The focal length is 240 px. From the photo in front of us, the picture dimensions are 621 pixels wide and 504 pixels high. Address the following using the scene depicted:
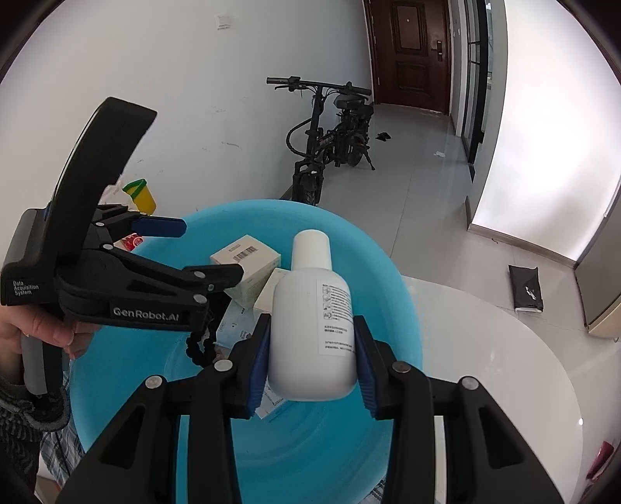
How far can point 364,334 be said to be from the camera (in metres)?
0.10

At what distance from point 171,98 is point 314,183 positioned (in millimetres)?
794

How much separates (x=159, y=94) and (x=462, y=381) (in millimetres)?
1053

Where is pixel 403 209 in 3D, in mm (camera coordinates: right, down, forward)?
(617, -336, 1453)

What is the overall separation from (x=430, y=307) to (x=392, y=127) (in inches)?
111.13

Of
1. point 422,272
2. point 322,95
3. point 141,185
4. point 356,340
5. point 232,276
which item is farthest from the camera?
point 422,272

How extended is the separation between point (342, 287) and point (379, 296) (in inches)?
2.38

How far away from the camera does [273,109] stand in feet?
4.03

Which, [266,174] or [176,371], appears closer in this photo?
[176,371]

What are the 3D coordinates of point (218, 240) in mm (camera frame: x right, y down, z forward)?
(-102, -22, 256)

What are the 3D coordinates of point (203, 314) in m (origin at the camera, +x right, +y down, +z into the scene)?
(-0.053, 0.027, 0.110)

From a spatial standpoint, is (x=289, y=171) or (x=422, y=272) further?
(x=289, y=171)

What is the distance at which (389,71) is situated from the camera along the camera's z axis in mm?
2555

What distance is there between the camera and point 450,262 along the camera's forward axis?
1129mm

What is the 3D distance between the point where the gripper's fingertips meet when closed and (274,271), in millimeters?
103

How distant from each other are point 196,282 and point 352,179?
1.77 meters

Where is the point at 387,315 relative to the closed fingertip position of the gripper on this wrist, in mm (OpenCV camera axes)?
(50, -1, 16)

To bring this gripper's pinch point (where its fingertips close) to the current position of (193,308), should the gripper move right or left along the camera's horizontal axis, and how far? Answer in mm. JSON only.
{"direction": "left", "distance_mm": 58}

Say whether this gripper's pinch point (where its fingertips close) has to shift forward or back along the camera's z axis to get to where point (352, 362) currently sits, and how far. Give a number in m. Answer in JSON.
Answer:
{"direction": "back", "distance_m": 0.039}

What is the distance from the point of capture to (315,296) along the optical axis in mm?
101

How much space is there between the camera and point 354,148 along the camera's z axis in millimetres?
1534

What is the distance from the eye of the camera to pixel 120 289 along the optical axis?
0.08 metres

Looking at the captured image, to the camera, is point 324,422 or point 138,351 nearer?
point 324,422

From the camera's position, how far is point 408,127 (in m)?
2.37

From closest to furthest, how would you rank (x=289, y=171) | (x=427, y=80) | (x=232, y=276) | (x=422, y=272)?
1. (x=232, y=276)
2. (x=422, y=272)
3. (x=289, y=171)
4. (x=427, y=80)

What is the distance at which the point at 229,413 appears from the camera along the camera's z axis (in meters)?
0.06

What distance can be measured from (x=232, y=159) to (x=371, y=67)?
3118 millimetres
